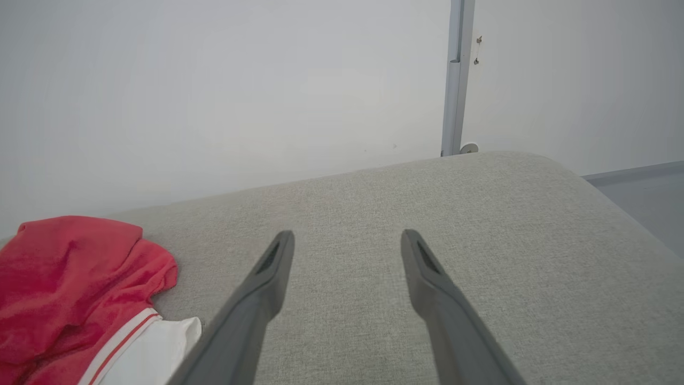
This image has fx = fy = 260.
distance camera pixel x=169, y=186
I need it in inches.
Roughly 23.2 in.
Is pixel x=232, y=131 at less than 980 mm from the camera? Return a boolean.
True
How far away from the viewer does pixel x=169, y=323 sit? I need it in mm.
Roughly 243 mm.
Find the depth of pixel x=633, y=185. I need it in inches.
Roughly 27.4 in.
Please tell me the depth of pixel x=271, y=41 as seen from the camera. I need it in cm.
Roughly 45.0 cm.
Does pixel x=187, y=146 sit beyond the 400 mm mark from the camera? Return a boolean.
True
